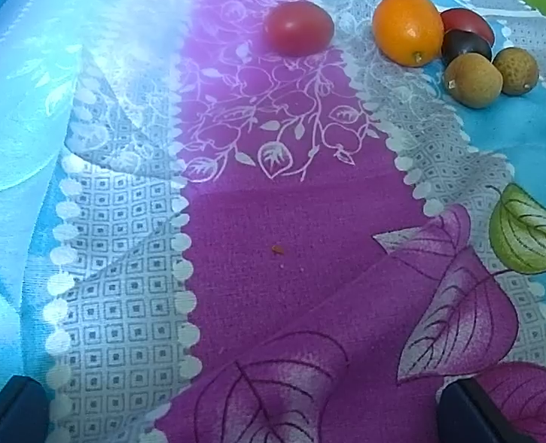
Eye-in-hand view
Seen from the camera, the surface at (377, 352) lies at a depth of 107 mm.
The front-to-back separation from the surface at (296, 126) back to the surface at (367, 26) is 60 mm.
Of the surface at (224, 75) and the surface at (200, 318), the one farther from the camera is the surface at (224, 75).
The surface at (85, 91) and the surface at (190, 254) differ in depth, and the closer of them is the surface at (190, 254).
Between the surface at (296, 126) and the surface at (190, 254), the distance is 67 mm.
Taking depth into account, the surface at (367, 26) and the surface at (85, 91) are 146 mm apart.
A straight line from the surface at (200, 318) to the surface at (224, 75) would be 114 mm long.
